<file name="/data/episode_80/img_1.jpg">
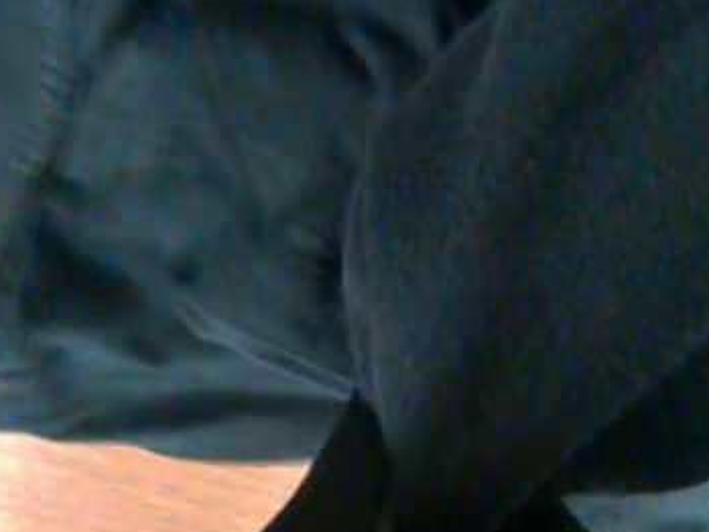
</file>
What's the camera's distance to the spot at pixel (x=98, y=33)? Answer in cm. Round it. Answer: 16 cm
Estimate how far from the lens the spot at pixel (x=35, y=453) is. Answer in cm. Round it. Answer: 21 cm
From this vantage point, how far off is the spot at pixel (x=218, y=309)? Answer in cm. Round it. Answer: 19 cm
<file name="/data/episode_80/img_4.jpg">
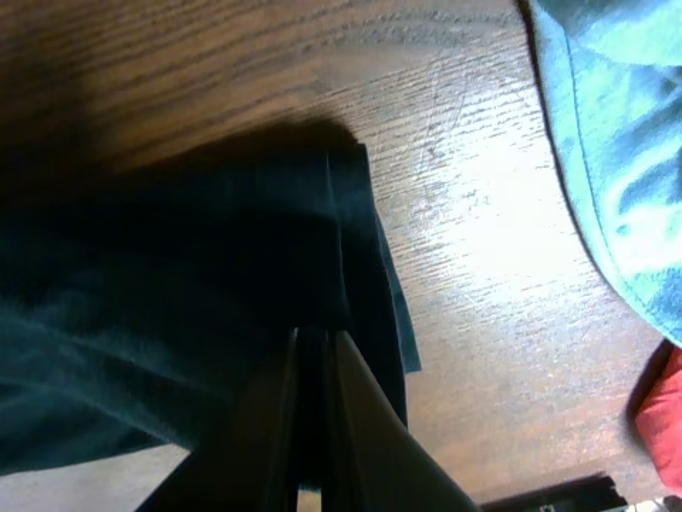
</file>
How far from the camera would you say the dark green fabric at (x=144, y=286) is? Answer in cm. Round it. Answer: 16 cm
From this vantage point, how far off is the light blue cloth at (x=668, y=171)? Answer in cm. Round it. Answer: 17 cm
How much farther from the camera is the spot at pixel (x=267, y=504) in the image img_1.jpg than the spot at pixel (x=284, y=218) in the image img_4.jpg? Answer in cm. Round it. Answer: 6 cm
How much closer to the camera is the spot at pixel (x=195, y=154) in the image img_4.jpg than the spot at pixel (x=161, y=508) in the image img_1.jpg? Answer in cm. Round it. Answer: 8 cm
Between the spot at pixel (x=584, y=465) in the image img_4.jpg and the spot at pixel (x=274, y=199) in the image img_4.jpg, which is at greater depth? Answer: The spot at pixel (x=584, y=465) in the image img_4.jpg
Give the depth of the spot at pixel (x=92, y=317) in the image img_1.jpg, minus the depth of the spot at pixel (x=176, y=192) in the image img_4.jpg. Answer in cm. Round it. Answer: 3 cm
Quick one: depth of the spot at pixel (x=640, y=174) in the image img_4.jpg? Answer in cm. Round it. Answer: 17 cm
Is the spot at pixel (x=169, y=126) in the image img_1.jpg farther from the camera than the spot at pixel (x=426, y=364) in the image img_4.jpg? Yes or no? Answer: No
